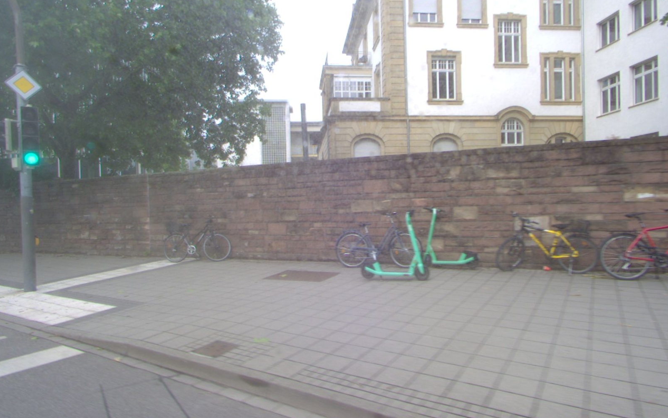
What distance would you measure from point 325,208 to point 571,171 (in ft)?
16.3

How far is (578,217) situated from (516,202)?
3.44ft

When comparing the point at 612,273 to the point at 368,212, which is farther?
the point at 368,212

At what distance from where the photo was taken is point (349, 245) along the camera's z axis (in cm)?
850

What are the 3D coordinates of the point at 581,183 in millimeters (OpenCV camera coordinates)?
(4436, -443, 7296)

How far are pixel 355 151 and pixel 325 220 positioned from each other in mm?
14814

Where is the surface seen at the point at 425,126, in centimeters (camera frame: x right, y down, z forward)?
(529, -459, 2362)

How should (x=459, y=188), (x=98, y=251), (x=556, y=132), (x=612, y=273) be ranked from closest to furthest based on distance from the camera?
1. (x=612, y=273)
2. (x=459, y=188)
3. (x=98, y=251)
4. (x=556, y=132)

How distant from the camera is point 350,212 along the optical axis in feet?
29.9

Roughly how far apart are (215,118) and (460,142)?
45.1ft

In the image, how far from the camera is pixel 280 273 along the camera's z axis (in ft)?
27.0

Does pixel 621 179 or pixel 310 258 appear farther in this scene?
pixel 310 258

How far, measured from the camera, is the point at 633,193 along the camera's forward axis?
699 centimetres

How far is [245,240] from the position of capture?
10.3 m

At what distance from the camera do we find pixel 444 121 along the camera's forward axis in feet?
77.6

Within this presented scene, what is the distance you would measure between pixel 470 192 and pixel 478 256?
4.07 feet

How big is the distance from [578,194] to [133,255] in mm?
11127

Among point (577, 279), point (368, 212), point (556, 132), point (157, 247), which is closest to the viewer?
point (577, 279)

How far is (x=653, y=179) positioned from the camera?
6.88 m

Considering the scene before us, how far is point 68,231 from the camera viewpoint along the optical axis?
13.3 m

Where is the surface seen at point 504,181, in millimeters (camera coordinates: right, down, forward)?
(3274, -497, 7813)

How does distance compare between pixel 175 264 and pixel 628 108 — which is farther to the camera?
pixel 628 108

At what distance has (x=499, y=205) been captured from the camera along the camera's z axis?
784 cm
